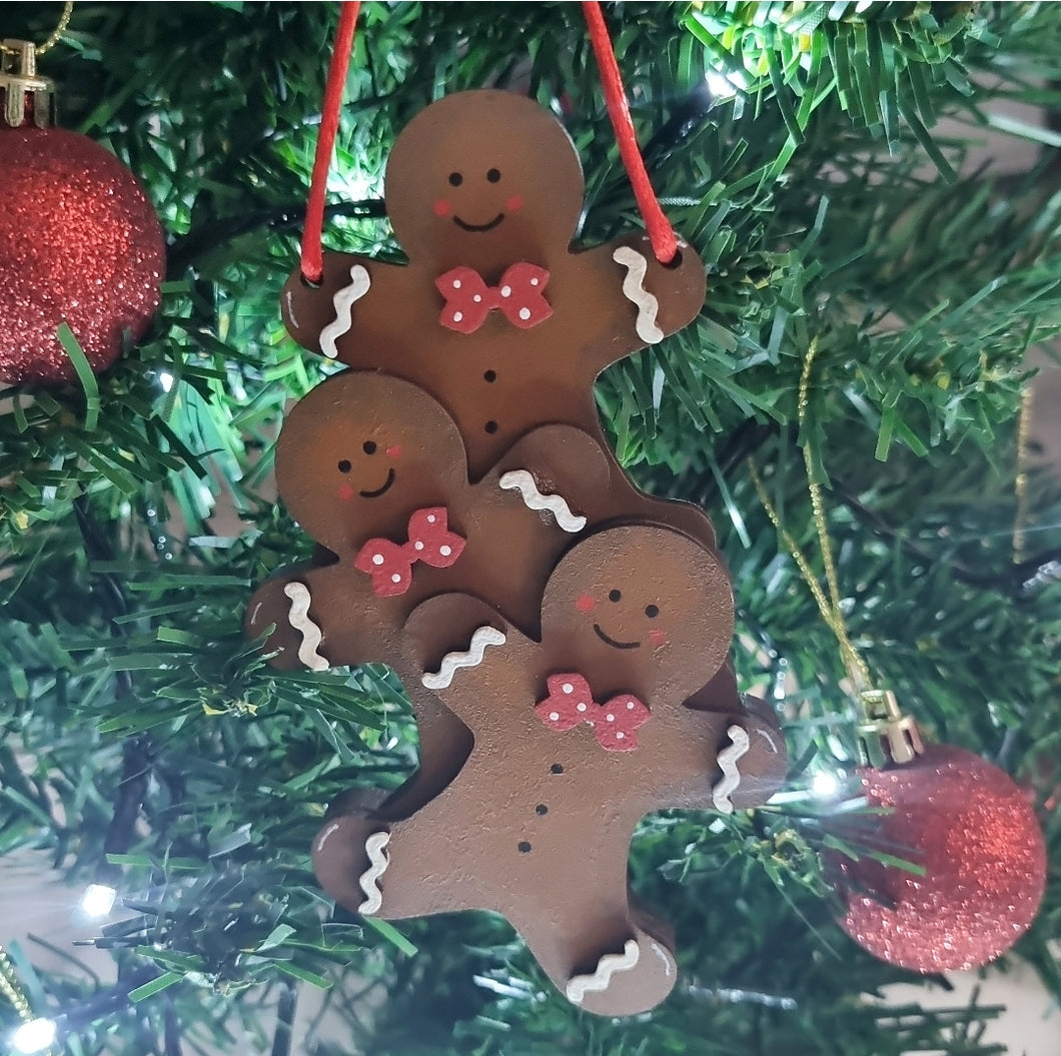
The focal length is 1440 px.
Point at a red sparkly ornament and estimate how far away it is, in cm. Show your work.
Pixel: (953, 860)
Opposite edges: (919, 970), (972, 754)
Size in the image = √((972 − 919)² + (970 − 754)²) = 222 px
Physical size ≈ 3.9 cm
Distance = focal length × physical size / size in the image = 1440 × 3.9 / 222 = 25.3 cm
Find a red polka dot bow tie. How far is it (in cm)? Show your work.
Pixel: (493, 297)
Opposite edges: (445, 300), (544, 294)
Size in the image = √((544 − 445)² + (300 − 294)²) = 99 px
Physical size ≈ 1.5 cm
Distance = focal length × physical size / size in the image = 1440 × 1.5 / 99 = 21.8 cm
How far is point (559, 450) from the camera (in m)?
0.233
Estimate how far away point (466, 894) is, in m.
0.249
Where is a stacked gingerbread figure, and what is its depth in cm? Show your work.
Pixel: (508, 557)
Opposite edges: (444, 104), (585, 1008)
Size in the image = √((585 − 444)² + (1008 − 104)²) = 915 px
Physical size ≈ 15.1 cm
Distance = focal length × physical size / size in the image = 1440 × 15.1 / 915 = 23.8 cm
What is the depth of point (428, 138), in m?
0.225
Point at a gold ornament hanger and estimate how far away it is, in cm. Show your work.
Pixel: (872, 701)
Opposite edges: (812, 340), (891, 761)
Size in the image = √((891 − 812)² + (761 − 340)²) = 428 px
Physical size ≈ 7.6 cm
Distance = focal length × physical size / size in the image = 1440 × 7.6 / 428 = 25.6 cm
